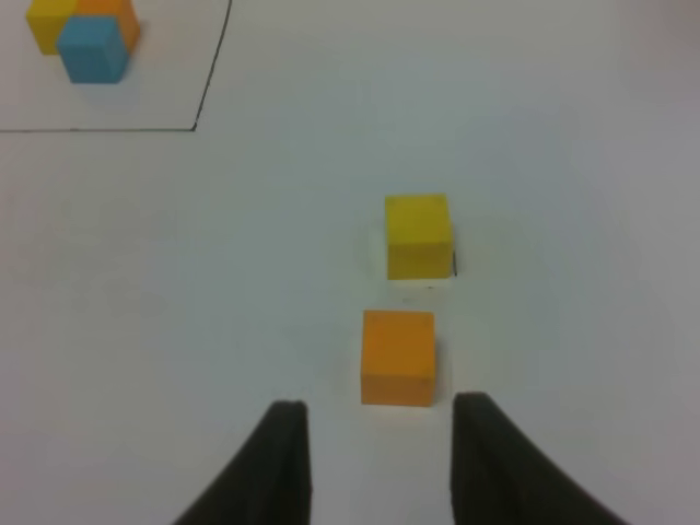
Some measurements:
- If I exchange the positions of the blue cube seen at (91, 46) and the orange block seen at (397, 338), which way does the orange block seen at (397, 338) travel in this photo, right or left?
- Left.
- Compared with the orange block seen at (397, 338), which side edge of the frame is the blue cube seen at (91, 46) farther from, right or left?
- Right.
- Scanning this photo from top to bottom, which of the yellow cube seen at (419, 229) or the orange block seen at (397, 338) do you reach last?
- The orange block.
